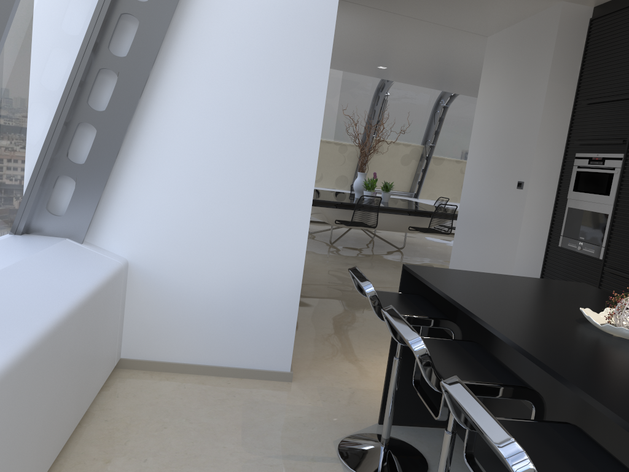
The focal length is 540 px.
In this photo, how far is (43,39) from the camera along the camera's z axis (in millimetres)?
2211

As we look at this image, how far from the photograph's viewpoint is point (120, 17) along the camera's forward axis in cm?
276

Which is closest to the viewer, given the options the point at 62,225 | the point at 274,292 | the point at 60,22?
the point at 60,22

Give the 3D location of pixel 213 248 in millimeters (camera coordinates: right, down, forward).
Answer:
(-569, 71, 3070)

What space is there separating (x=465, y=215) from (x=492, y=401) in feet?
13.2

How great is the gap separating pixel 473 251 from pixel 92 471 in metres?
4.57

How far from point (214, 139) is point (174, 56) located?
476mm

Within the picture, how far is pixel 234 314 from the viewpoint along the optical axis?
3.14m

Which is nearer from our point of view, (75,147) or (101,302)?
(101,302)

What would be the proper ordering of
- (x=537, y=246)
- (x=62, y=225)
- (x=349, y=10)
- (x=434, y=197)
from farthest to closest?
(x=434, y=197), (x=349, y=10), (x=537, y=246), (x=62, y=225)

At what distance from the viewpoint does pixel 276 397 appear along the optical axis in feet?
9.81

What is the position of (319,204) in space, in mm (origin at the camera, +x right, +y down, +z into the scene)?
(66, -451, 7768)

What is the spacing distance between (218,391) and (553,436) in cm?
204

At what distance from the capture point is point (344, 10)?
5.76m

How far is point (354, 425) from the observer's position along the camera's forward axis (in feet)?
9.16

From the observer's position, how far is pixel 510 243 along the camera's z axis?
5.04 m

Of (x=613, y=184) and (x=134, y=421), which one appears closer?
(x=134, y=421)

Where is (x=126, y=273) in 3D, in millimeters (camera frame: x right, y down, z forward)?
(-1038, 206, 3013)

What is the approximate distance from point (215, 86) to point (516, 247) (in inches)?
127

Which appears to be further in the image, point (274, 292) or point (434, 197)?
point (434, 197)

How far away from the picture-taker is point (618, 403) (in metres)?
1.25

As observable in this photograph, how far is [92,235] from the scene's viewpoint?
2988mm

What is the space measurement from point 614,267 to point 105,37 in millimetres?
3746
